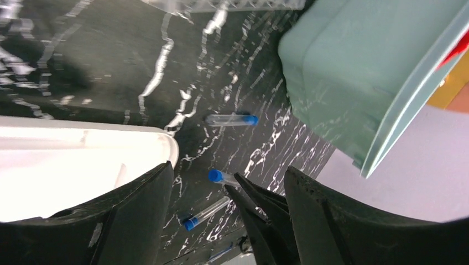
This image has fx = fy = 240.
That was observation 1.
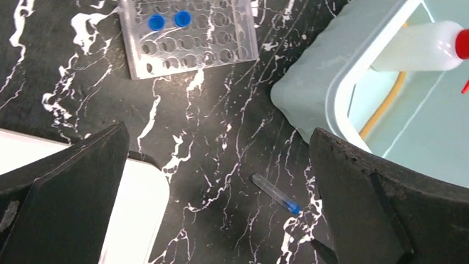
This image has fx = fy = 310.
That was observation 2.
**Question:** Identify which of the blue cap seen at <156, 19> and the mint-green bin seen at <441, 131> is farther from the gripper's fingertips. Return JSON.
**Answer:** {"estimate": "mint-green bin"}

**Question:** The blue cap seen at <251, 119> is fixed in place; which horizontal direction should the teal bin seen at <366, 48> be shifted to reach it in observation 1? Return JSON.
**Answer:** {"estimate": "left"}

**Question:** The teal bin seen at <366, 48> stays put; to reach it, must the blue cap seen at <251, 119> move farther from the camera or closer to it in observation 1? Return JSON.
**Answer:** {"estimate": "closer"}

